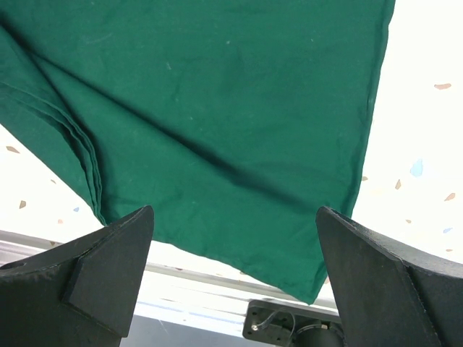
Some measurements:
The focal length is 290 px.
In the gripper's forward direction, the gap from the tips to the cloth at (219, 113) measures 0.140 metres.
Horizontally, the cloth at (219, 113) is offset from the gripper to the left.
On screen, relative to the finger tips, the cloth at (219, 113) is higher.
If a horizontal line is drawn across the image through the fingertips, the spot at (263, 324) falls below it.
